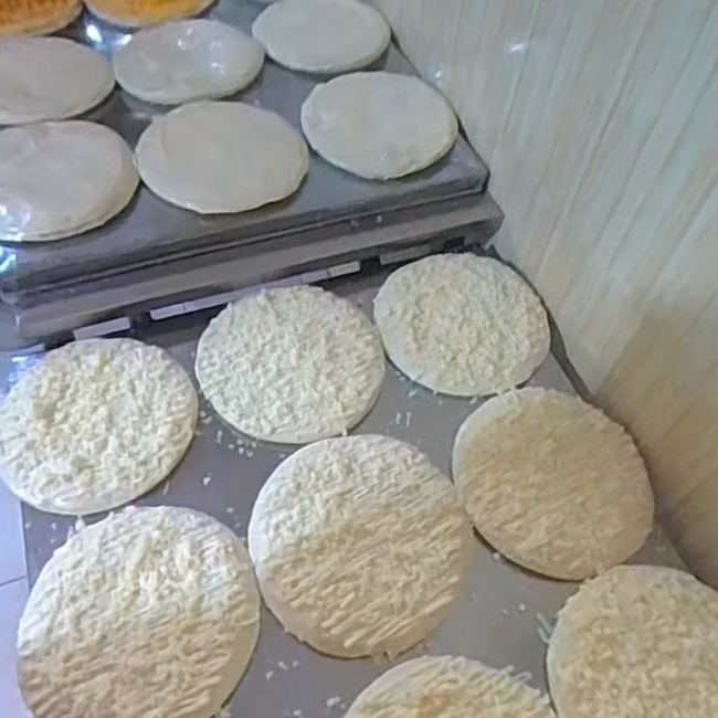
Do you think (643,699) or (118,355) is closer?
(643,699)

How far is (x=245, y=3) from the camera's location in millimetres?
1151

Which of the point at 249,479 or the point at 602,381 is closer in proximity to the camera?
the point at 249,479

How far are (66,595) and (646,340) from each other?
603mm

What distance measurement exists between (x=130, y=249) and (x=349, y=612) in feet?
1.546

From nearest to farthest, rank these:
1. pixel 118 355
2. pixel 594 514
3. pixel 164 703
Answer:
pixel 164 703, pixel 594 514, pixel 118 355

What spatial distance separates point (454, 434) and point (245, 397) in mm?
228

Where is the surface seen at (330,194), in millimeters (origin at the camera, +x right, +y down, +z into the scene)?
(-35, -206, 855)

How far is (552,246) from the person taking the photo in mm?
830

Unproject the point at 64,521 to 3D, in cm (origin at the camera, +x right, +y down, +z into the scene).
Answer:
(-28.4, 15.7, 65.8)

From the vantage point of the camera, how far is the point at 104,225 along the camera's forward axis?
30.79 inches

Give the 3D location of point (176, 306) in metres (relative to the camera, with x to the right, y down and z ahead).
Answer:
(-0.217, -0.062, 0.809)

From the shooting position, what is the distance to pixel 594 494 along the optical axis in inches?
27.00

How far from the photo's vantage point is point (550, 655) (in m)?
0.607

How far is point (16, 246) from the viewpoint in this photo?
0.745 meters

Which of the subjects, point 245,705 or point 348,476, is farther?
point 348,476

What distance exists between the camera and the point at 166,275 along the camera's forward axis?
2.644 ft

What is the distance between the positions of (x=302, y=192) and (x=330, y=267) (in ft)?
0.328

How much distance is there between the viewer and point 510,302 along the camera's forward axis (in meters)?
0.837

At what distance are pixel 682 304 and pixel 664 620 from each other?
0.288m

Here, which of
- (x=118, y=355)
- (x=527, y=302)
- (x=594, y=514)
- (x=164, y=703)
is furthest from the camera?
(x=527, y=302)

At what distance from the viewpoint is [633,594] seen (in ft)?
2.062

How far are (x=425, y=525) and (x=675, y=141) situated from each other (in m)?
0.414
